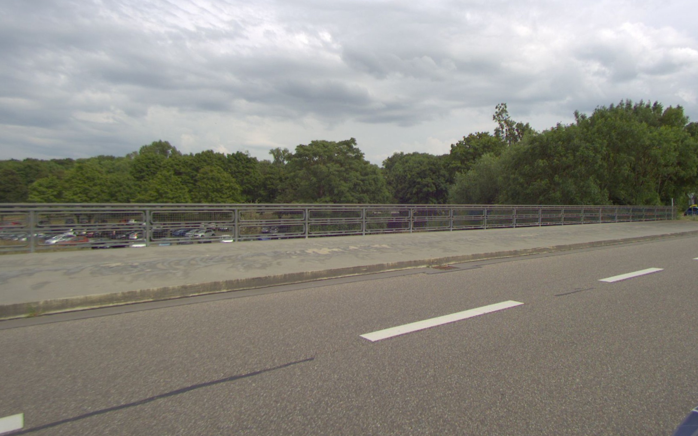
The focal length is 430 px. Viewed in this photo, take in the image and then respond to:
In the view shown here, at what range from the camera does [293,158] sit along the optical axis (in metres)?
62.4

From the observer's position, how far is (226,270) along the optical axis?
26.3ft

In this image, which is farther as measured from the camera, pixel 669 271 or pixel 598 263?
pixel 598 263

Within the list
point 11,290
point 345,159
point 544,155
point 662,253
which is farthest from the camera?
point 345,159

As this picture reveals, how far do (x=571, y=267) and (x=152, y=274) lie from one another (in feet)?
29.0

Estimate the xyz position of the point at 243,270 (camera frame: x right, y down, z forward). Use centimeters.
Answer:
(-197, 94, 809)

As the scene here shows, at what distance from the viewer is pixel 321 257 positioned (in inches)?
382

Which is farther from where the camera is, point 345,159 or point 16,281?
point 345,159

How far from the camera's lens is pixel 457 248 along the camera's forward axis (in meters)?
11.7

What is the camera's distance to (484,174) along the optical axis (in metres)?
45.7

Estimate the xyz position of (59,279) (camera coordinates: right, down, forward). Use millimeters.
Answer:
(-4675, 946, 7104)

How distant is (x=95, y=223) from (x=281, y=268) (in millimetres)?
4929

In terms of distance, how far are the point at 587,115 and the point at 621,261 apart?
30.9 metres

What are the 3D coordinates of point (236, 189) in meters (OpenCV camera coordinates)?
(-19.55, -4.74, 74.88)

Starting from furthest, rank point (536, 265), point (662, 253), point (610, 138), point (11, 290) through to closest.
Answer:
point (610, 138)
point (662, 253)
point (536, 265)
point (11, 290)

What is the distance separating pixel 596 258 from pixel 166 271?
420 inches

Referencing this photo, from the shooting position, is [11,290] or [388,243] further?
[388,243]

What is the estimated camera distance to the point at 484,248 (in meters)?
11.9

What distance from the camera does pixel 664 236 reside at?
61.2 feet

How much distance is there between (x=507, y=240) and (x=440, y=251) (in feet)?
12.8

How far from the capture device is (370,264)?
910cm

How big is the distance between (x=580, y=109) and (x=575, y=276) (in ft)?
94.2

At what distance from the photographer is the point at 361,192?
60.3 m
